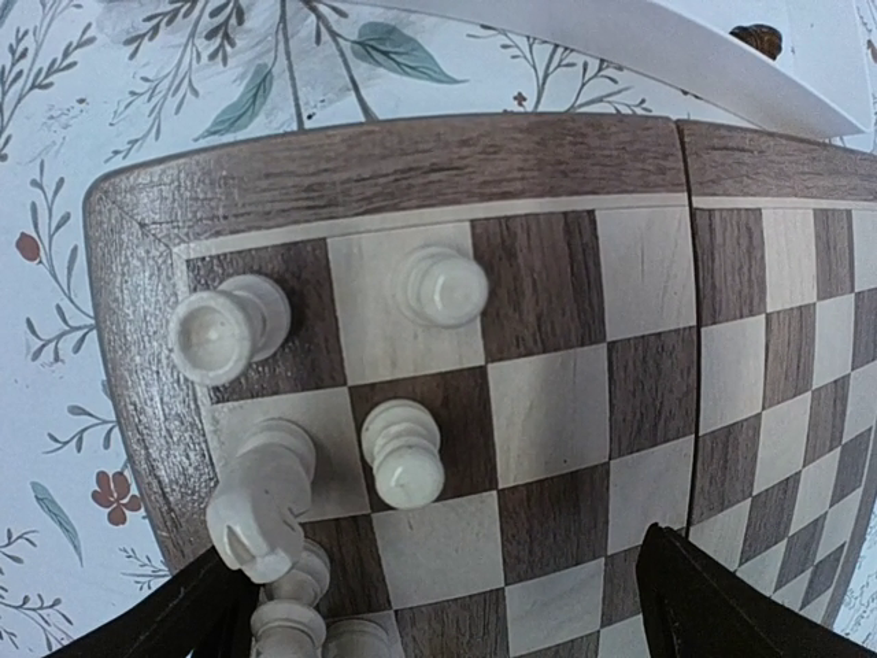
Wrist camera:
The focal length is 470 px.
Input: How far should I advance the hand so its fingertips are level with the white two-compartment tray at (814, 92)?
a: 3.0 cm
b: 1.7 cm
c: 5.4 cm
d: 0.9 cm
Output: c
Input: Left of the end effector or right of it, where's the white two-compartment tray?
a: right
b: left
Output: a
Input: Per the end effector's camera, does it need to go up or down to point at the white two-compartment tray?
a: up
b: down
Output: a
